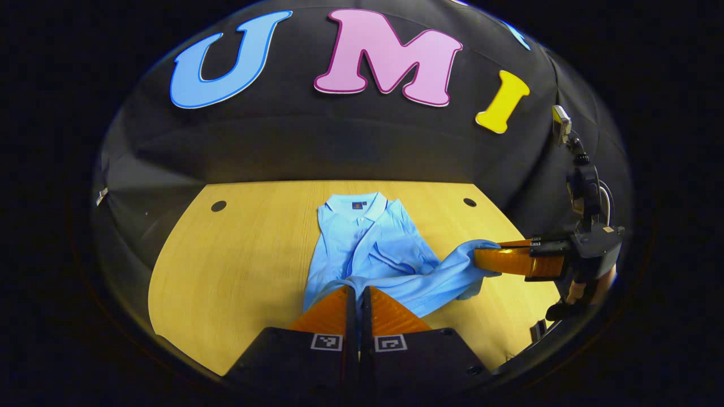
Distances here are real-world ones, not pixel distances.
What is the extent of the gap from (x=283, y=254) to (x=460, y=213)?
51.6 cm

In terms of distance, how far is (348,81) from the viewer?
0.305 metres

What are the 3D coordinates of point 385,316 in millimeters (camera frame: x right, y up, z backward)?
(15, -75, -89)

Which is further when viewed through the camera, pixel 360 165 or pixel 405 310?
pixel 360 165

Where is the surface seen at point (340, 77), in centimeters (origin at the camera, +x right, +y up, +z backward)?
(-4.5, 31.9, -29.5)

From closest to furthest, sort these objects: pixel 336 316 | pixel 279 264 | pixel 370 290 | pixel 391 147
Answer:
pixel 336 316, pixel 370 290, pixel 279 264, pixel 391 147

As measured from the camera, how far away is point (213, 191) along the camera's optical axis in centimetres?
47.3

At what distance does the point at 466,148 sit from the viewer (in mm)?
504

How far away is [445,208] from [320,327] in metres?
0.541

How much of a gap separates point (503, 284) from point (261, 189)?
0.753m

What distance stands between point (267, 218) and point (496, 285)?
598mm

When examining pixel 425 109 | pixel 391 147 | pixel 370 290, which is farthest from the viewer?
pixel 391 147

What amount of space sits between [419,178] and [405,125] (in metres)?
0.244

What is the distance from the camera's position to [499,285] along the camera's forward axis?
295 mm

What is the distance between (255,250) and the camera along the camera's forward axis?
333 mm

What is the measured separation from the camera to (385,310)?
3.85 inches

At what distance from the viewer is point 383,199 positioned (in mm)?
533

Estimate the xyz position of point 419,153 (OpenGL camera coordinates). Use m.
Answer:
(0.182, 0.188, -0.515)

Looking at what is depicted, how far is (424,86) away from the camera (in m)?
0.324

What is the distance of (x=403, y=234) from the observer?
1.401 feet

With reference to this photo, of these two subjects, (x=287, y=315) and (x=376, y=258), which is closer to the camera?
(x=287, y=315)

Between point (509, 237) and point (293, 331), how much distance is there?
0.659 metres

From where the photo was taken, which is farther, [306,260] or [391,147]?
[391,147]
